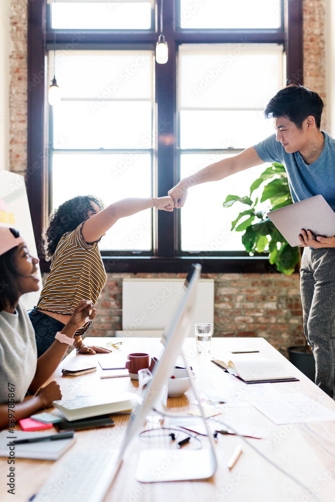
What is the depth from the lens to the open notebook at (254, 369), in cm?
120.9
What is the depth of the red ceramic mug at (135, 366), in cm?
116.9
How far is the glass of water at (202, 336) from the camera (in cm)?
149.5
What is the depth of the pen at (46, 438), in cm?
77.1
